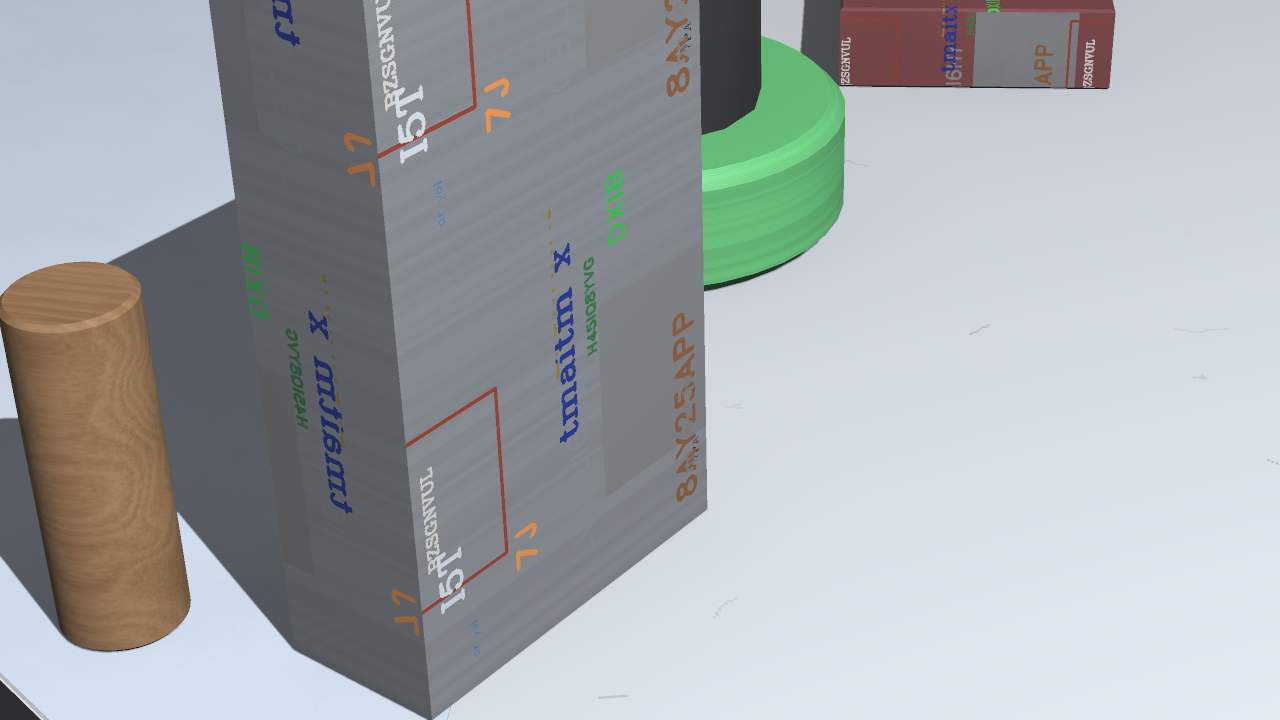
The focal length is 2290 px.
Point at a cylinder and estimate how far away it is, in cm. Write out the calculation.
Position in the image: (96, 453)
Endpoints: (63, 263), (125, 649)
Apparent span = sqrt((125 - 63)^2 + (649 - 263)^2) = 391 px
True span: about 8.2 cm
Distance = focal length * true span / apparent span = 2290 * 8.2 / 391 = 48.0 cm
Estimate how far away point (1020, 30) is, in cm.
69.6
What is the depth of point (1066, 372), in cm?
56.1
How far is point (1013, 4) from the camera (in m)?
0.70
